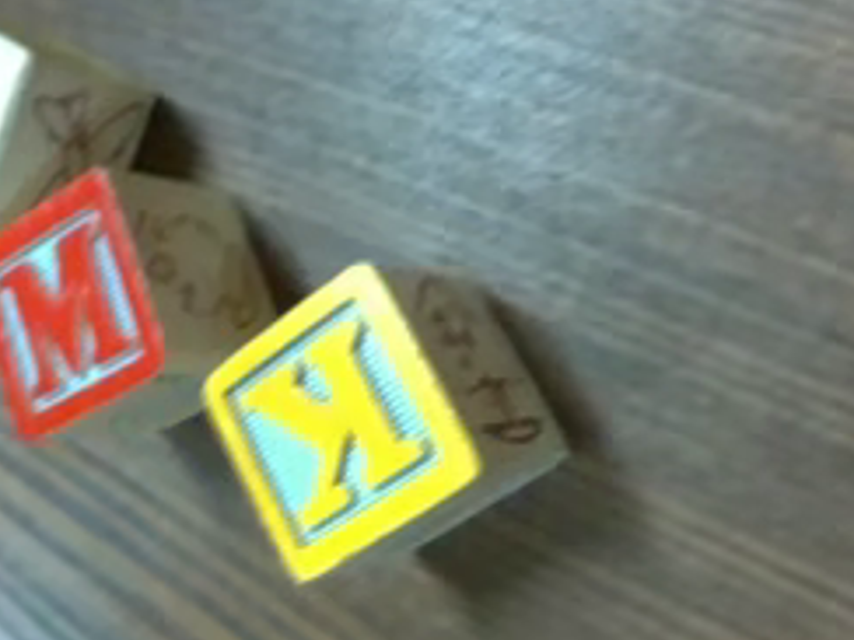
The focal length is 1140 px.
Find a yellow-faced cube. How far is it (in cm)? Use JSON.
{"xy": [383, 424], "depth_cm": 13.3}
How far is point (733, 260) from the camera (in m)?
0.142
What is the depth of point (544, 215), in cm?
15.4
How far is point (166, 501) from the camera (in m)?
0.187
